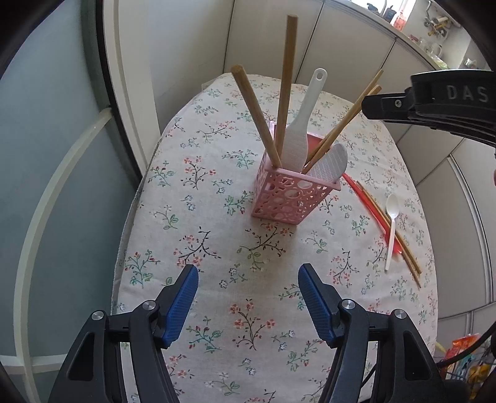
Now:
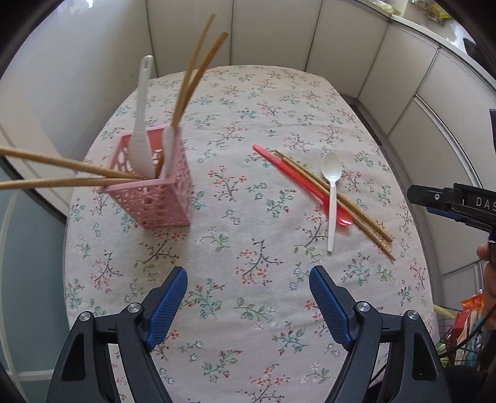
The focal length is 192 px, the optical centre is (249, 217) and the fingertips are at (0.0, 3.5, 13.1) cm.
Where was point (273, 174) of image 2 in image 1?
[356, 200]
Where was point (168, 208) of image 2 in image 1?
[303, 206]
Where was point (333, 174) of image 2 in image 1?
[393, 212]
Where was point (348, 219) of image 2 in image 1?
[399, 249]
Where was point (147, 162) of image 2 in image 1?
[298, 159]
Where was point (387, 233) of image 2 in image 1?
[418, 266]
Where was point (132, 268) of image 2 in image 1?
[235, 253]
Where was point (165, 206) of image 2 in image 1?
[302, 204]
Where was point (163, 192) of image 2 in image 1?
[318, 192]
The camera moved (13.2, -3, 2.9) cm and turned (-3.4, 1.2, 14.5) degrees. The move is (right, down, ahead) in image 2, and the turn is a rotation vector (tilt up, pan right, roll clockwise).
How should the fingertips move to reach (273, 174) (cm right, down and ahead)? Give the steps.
In image 1: (356, 200)
Lens distortion: too large to triangulate
Estimated depth ~ 27.3 cm
Right of the camera ~ 3.6 cm
Down from the camera ~ -6.4 cm
From the fingertips = (right, down, depth) - fingertips = (3.6, -6.4, 27.3) - (0.0, 3.5, 13.1) = (3.6, -9.9, 14.2) cm
Would the fingertips close on that exact spot? no
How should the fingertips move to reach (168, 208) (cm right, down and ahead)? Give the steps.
In image 1: (303, 206)
Lens distortion: small
With the camera's turn undone = (303, 206) rotated by (3.4, -1.2, -14.5) degrees = (293, 182)
Shift in x = 293 - 168 = 125 px
Pixels from centre = 293 - 249 = 44 px
Depth = (focal length * move right - pixels from centre * move ahead) / shift = (192 * 13.2 - 44 * 2.9) / 125 = (2534.4 - 127.6) / 125 = 2406.8 / 125 = 19.3 cm
Right of the camera ~ -8.6 cm
Down from the camera ~ -1.0 cm
From the fingertips = (right, down, depth) - fingertips = (-8.6, -1.0, 19.3) - (0.0, 3.5, 13.1) = (-8.6, -4.5, 6.2) cm
Would the fingertips close on that exact spot? no
